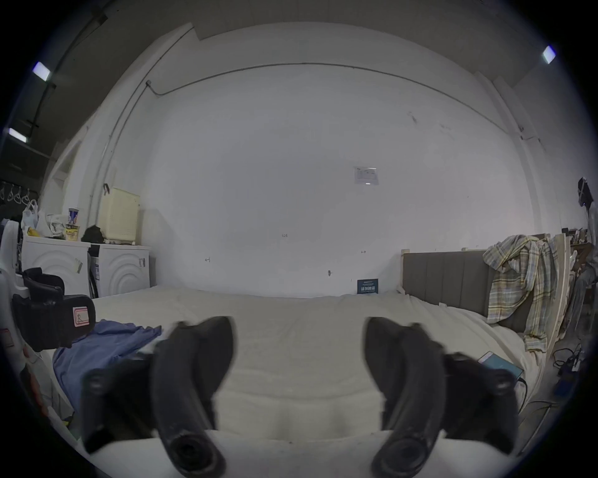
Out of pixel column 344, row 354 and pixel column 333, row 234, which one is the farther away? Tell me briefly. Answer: pixel column 333, row 234
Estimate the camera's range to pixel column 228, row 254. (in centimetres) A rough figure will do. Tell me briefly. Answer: About 133 cm from the camera.
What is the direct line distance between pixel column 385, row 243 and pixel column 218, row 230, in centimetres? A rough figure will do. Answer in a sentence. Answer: The distance is about 135 cm.
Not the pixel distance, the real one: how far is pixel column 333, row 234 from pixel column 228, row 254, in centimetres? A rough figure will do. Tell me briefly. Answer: About 83 cm apart.
